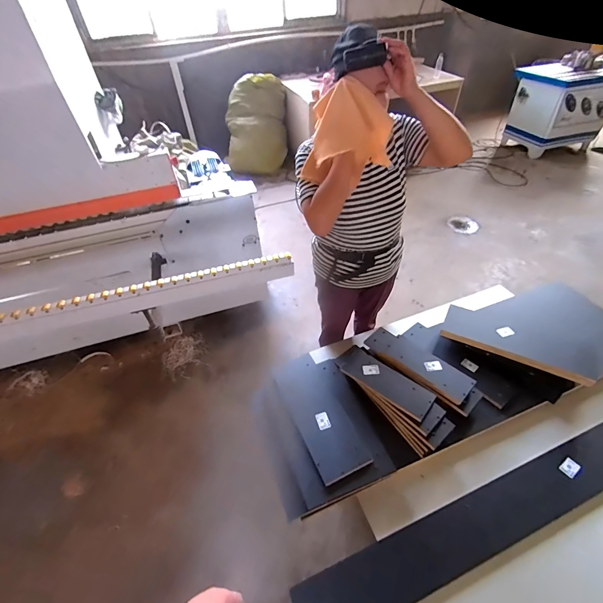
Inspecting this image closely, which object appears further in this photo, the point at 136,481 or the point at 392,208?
the point at 136,481

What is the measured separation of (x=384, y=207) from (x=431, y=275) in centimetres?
159.0

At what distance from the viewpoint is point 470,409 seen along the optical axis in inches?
48.56

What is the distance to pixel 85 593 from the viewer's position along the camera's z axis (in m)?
1.246

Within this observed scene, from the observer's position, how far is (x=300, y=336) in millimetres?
2227

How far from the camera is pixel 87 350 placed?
7.168 ft

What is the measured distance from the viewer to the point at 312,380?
51.81 inches

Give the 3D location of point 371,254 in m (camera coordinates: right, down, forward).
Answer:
(0.259, -0.174, 1.227)

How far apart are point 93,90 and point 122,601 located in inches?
90.20

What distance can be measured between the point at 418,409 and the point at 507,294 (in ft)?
3.397

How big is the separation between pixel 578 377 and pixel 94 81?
106.28 inches

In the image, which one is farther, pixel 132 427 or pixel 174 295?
pixel 132 427

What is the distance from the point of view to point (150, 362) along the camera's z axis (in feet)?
6.918

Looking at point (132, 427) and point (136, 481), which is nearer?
point (136, 481)

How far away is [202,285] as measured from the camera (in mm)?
1306

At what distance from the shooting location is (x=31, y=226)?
1.579 m

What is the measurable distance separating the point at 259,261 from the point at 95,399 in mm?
1480

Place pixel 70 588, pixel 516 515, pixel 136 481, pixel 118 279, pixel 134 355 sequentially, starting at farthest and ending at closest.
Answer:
pixel 134 355 → pixel 118 279 → pixel 136 481 → pixel 70 588 → pixel 516 515

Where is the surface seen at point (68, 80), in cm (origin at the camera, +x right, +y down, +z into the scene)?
(-98.6, -93.5, 140.7)

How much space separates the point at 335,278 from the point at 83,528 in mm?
1518

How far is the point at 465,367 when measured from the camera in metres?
1.427

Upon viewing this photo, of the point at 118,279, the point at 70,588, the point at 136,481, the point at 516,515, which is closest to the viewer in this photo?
the point at 516,515

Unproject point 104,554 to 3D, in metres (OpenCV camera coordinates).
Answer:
(-0.800, 1.025, 1.348)
